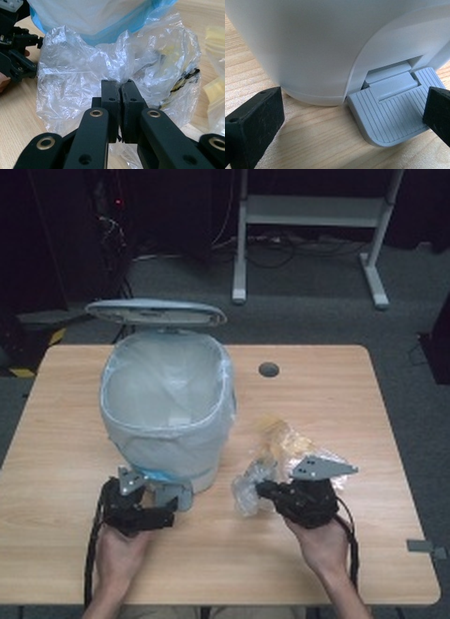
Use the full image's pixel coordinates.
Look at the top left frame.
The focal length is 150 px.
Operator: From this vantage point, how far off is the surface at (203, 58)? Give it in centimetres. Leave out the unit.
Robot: 25.4
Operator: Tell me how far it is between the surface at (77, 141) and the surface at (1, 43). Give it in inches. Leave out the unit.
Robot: 8.8
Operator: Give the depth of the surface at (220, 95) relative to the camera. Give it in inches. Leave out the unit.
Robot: 7.0
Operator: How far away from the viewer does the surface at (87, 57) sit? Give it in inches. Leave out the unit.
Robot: 5.1
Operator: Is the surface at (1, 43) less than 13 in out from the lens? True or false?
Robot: true
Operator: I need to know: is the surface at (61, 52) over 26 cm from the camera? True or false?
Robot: false
